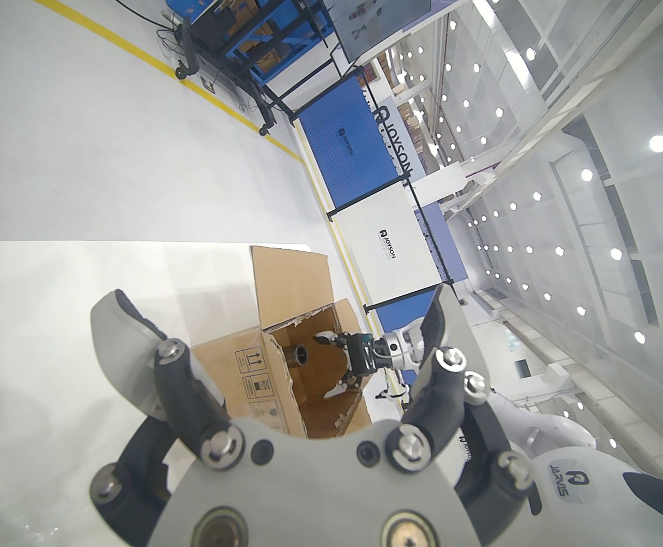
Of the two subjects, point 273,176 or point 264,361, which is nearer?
point 264,361

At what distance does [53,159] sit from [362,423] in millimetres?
1332

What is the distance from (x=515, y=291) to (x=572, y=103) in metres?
4.409

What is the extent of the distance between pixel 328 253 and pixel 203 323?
100.34 inches

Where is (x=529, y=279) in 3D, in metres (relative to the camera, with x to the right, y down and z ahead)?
(5.292, 0.047, 5.987)

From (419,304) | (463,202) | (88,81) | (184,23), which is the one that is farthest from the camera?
(463,202)

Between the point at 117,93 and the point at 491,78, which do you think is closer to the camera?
the point at 117,93

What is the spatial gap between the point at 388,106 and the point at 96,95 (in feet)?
12.774

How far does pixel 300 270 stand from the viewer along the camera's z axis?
46.4 centimetres

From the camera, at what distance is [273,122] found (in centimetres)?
252.0

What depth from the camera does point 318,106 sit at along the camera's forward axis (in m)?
3.286

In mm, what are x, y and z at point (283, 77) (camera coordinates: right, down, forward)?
(-385, -2292, 2759)

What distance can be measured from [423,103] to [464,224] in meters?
3.094

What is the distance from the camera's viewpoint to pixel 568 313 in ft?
16.845

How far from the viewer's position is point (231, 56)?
2.064m

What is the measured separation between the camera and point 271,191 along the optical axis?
2246 millimetres

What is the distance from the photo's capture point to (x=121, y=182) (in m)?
1.046

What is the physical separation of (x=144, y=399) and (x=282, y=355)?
27.4 cm

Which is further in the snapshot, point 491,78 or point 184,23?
point 491,78

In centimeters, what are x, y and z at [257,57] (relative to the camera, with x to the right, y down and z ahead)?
(-54.5, -201.8, 217.8)

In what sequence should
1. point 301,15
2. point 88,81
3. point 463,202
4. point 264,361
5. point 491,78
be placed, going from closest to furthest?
point 264,361 → point 88,81 → point 301,15 → point 491,78 → point 463,202

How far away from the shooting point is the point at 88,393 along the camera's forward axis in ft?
0.890

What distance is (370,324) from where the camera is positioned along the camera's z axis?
3392mm
